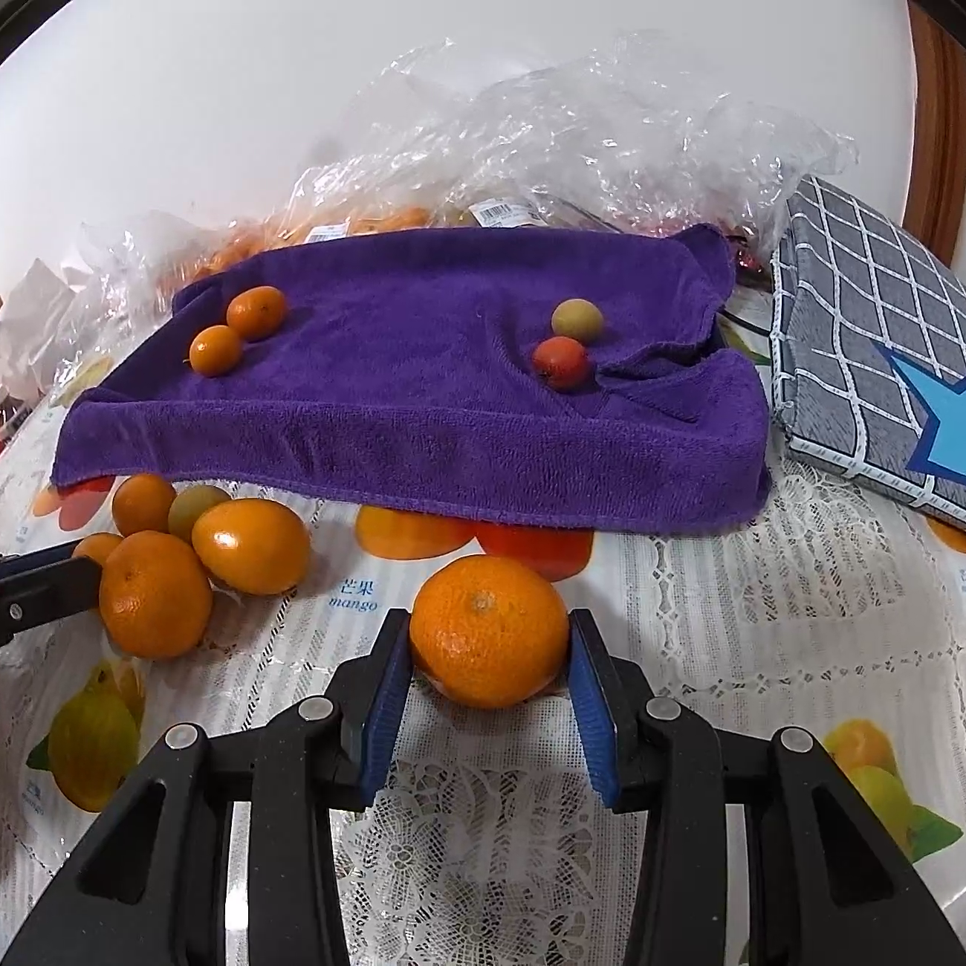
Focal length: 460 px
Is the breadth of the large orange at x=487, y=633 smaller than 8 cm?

yes

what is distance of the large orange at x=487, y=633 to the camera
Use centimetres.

Maybe 10.2 cm.

